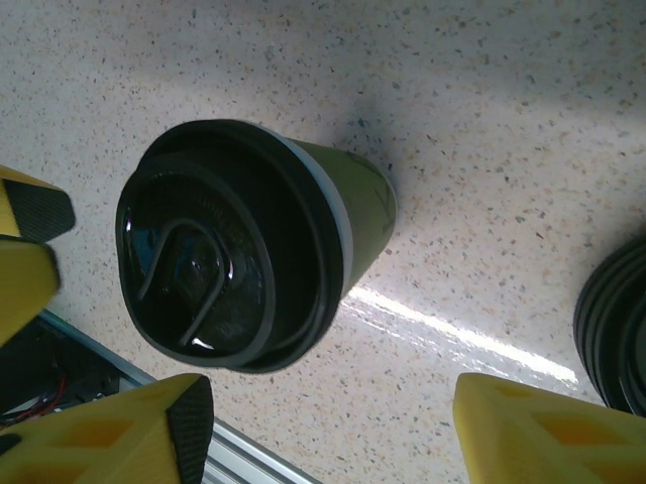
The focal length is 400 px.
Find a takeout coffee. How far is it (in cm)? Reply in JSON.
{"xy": [237, 242], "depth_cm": 11.3}
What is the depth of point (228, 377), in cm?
31.2
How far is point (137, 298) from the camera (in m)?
0.139
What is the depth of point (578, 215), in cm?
18.4
